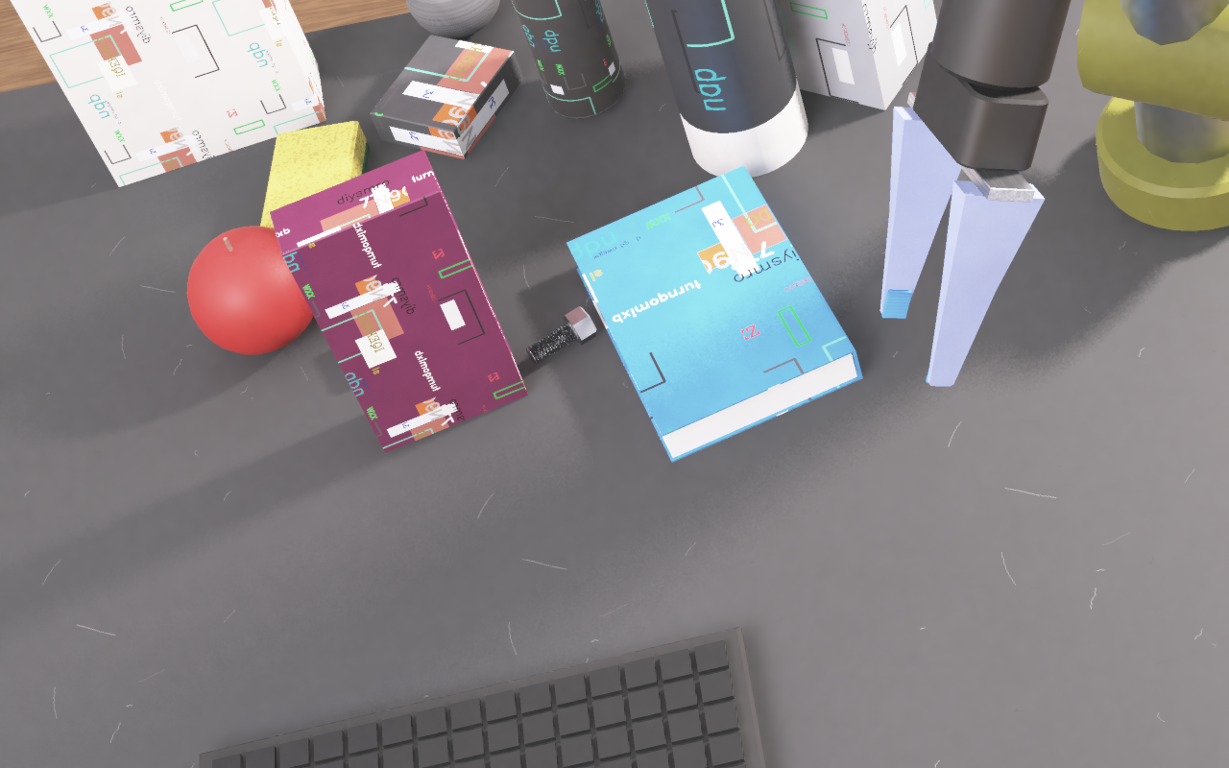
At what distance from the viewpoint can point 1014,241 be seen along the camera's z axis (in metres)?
0.995

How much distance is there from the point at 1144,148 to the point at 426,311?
1.384ft

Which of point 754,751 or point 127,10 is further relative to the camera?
point 127,10

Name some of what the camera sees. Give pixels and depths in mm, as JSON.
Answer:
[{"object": "box", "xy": [446, 96], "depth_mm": 1504}]

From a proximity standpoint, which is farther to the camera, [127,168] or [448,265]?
[127,168]

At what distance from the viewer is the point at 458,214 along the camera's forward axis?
146.7cm

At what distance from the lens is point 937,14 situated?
1.476 metres

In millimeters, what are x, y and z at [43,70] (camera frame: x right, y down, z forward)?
(-794, -436, 3164)

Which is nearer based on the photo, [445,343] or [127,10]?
[445,343]

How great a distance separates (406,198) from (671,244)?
0.672ft

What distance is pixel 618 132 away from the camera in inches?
58.27

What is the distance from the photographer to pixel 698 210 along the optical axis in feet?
4.526

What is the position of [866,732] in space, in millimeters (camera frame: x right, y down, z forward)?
(127, 176, 1147)

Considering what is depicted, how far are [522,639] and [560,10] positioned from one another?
417 mm

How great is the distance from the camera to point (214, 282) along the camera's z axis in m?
1.380

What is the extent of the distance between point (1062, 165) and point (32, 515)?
0.659 m

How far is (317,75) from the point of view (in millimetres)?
1583

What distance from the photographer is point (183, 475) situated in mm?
1379
